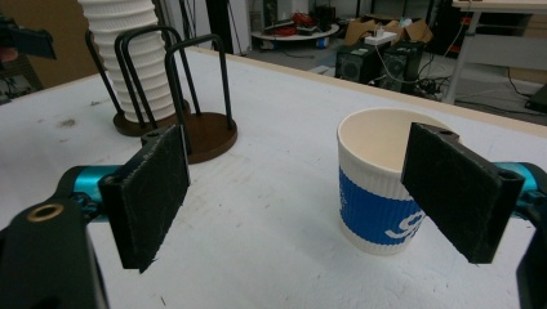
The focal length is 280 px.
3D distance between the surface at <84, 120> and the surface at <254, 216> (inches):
13.3
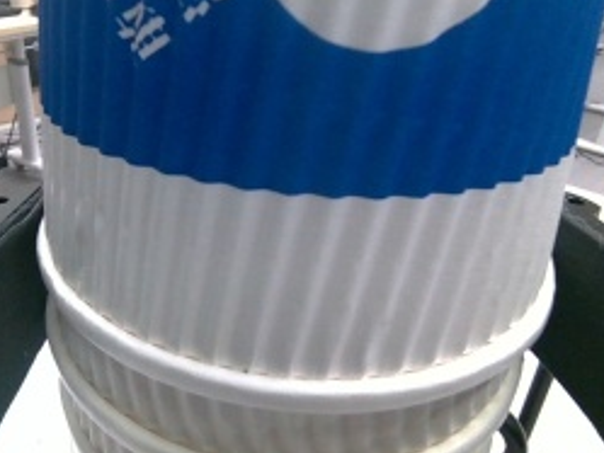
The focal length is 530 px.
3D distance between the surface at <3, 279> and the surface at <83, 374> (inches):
0.9
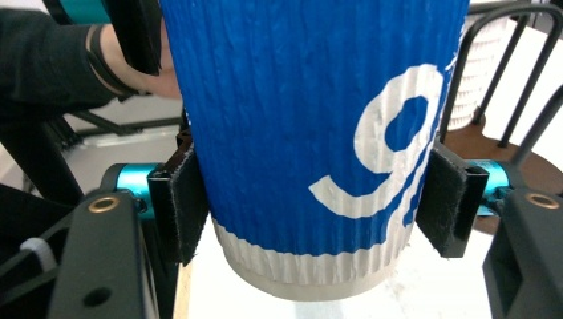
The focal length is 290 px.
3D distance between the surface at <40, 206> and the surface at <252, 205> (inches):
13.2
